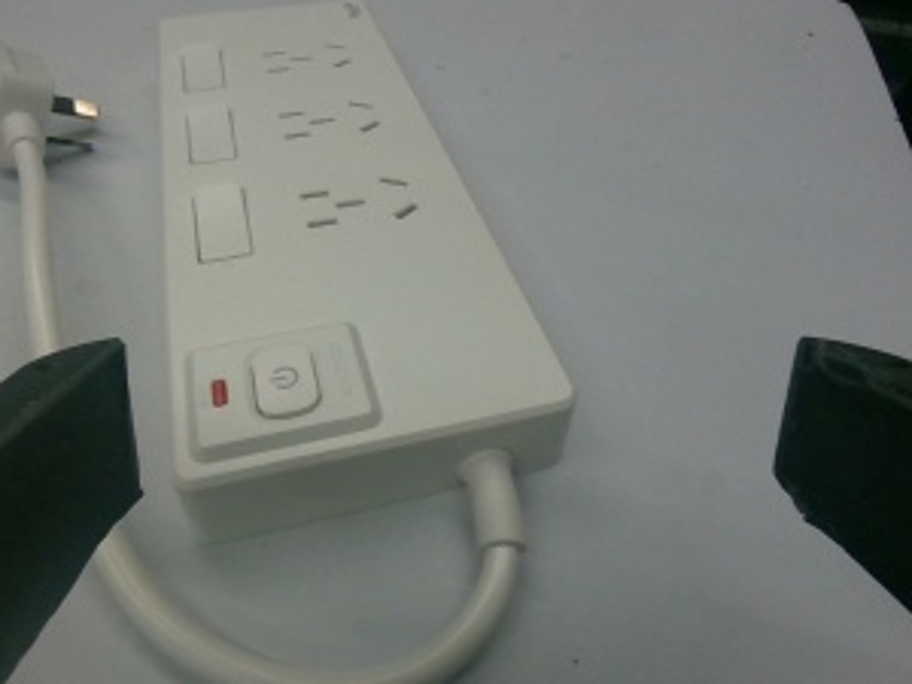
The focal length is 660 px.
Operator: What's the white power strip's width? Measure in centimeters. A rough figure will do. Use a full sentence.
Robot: To grasp the white power strip, the gripper must open about 8 centimeters.
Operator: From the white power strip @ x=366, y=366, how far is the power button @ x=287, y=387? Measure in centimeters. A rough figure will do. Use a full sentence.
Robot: Taking depth into account, the white power strip @ x=366, y=366 and the power button @ x=287, y=387 are 2 centimeters apart.
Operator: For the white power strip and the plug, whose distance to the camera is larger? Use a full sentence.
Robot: From the camera's viewpoint, the farther of the white power strip and the plug is the plug.
